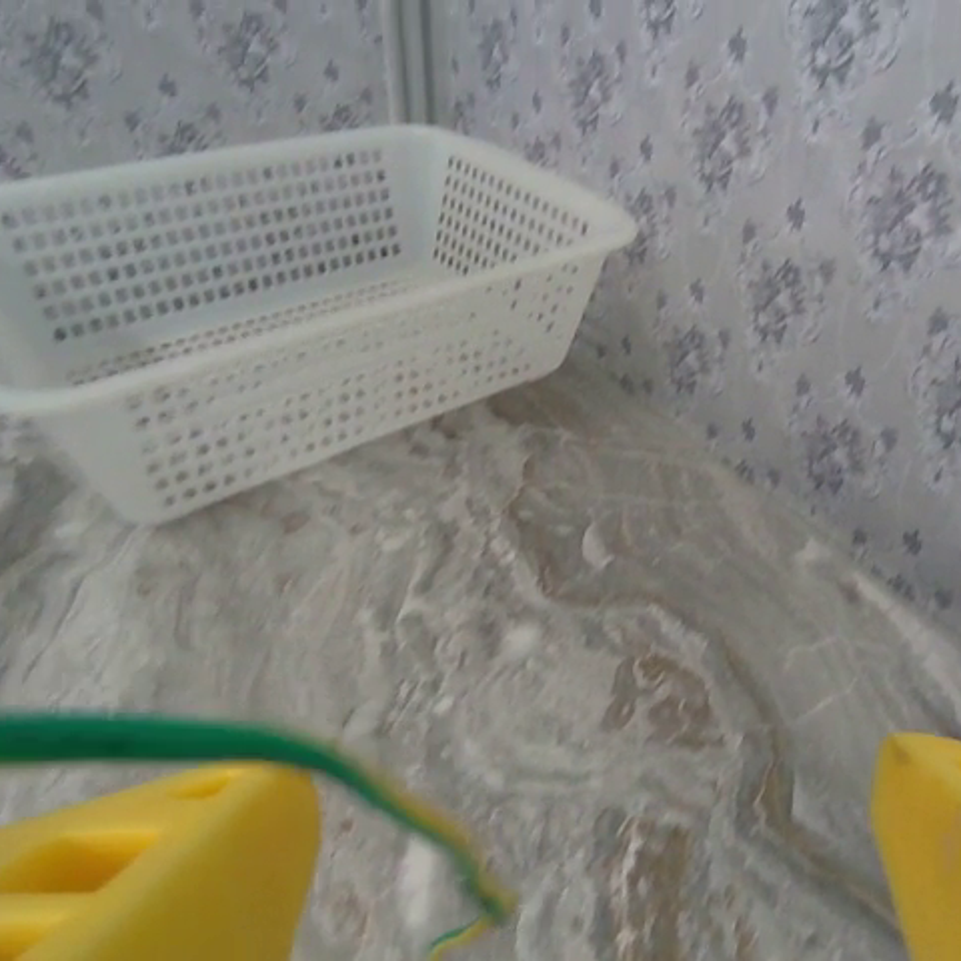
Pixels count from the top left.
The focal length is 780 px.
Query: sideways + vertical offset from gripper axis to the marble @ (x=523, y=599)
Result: Left by 2.9 cm, then down by 13.7 cm
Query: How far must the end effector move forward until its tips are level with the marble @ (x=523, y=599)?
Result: 24.3 cm
